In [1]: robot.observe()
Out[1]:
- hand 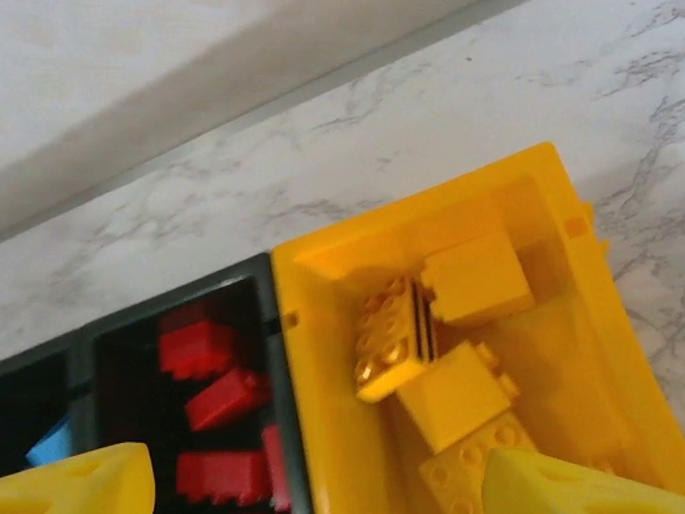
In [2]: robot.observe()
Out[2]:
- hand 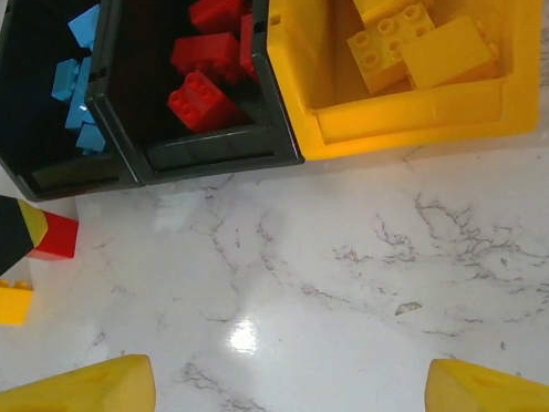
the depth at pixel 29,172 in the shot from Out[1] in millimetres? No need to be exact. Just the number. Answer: 392
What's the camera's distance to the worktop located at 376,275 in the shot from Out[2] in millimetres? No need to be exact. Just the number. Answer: 245
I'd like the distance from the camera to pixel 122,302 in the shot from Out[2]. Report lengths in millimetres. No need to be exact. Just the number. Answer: 322
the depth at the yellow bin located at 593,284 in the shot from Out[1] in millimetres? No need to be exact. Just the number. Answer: 172
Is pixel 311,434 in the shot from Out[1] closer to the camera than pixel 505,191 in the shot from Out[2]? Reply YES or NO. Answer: YES.
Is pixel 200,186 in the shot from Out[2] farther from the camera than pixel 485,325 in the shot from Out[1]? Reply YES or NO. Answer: YES.
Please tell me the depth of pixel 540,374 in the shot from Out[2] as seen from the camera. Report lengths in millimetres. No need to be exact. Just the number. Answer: 197
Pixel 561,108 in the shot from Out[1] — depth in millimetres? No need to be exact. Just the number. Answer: 273
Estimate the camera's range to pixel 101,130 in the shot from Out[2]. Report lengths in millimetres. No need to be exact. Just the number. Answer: 283
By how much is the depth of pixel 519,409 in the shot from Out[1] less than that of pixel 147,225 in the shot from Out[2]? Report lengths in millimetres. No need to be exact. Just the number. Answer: 94
